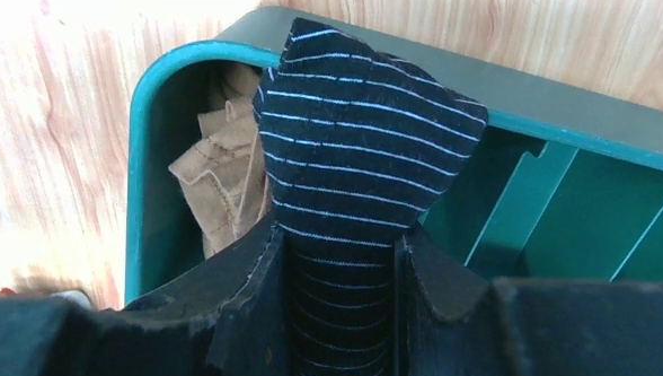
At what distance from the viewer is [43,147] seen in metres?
0.252

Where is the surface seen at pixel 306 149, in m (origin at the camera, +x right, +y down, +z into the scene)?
(-0.005, -0.008, 0.106)

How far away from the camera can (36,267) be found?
0.299 meters

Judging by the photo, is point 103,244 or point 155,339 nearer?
point 155,339

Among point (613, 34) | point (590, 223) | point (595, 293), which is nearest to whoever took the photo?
point (595, 293)

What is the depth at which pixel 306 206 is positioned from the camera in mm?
110

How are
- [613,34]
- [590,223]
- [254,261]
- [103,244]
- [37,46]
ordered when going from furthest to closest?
[103,244]
[590,223]
[37,46]
[613,34]
[254,261]

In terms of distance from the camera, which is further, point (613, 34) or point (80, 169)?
point (80, 169)

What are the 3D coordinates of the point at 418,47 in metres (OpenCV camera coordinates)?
(0.038, -0.060, 0.200)

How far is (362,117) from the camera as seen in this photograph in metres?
0.103

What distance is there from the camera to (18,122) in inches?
9.64

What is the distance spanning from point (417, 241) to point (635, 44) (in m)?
0.167

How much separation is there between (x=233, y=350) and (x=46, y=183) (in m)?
0.237

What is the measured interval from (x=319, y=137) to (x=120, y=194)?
0.640ft

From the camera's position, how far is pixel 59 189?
26.6 cm

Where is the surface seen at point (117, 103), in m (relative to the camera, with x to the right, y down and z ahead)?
(-0.101, -0.041, 0.235)

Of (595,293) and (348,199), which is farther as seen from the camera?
(348,199)

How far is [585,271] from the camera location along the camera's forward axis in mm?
248

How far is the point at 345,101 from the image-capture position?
0.335 ft

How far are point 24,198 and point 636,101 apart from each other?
317 millimetres

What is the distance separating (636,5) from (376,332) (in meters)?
0.180

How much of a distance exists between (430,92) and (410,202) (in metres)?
0.025

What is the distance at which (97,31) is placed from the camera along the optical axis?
216 mm
